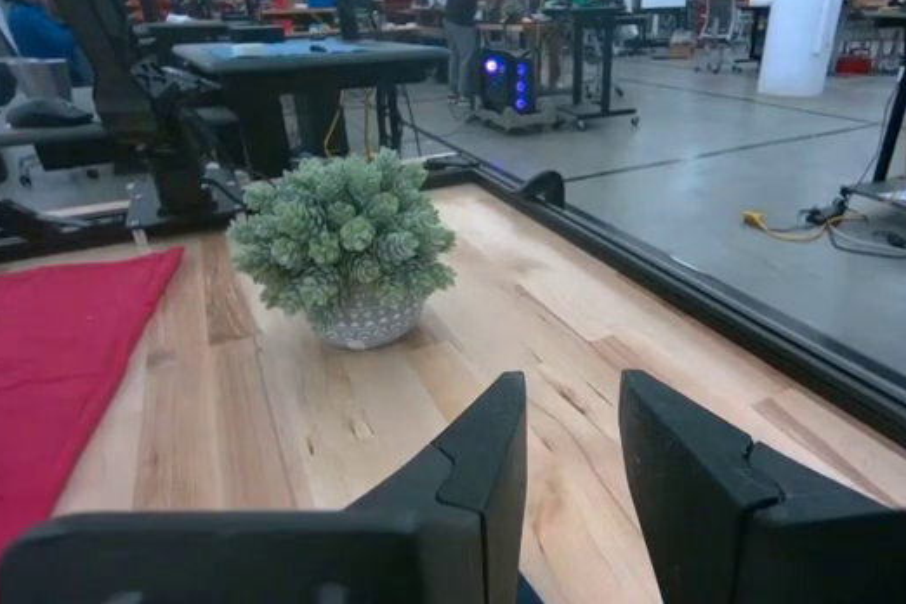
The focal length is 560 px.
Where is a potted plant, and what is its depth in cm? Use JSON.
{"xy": [341, 238], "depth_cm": 35.4}
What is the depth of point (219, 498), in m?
0.304
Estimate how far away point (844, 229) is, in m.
2.785
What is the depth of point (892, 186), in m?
2.884
